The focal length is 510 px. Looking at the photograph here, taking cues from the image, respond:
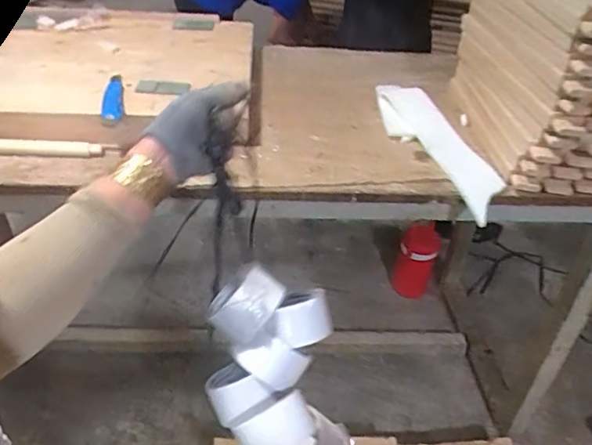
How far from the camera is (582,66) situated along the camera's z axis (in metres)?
0.768

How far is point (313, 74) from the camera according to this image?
125.3cm

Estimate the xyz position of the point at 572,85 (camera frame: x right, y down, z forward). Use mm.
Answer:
(413, -205, 769)

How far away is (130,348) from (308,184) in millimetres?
1044

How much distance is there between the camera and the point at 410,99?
3.461 ft

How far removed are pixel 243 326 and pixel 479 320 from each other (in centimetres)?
141.6

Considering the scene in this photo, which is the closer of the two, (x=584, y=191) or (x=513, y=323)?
(x=584, y=191)

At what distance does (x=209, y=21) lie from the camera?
1310 millimetres

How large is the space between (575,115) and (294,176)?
0.444 meters

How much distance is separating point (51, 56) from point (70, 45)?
67 millimetres

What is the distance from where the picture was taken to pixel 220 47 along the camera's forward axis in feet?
3.803

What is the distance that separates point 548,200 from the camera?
3.008 feet

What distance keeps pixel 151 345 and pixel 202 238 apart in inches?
20.87

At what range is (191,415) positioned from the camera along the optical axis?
55.45 inches

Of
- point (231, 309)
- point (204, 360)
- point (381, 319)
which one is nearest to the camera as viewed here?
point (231, 309)

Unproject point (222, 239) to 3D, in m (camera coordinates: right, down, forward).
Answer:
(-0.085, 0.019, 0.590)

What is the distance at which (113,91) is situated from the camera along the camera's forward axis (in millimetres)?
924

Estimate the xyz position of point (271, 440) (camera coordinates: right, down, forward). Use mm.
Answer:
(-25, 225, 530)

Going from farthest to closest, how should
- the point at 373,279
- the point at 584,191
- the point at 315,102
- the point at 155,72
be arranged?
the point at 373,279
the point at 315,102
the point at 155,72
the point at 584,191

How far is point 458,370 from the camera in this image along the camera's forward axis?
1545 mm

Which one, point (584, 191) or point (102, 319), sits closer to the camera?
point (584, 191)

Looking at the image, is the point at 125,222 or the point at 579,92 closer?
the point at 125,222

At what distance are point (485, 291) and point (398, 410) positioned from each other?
2.267 ft
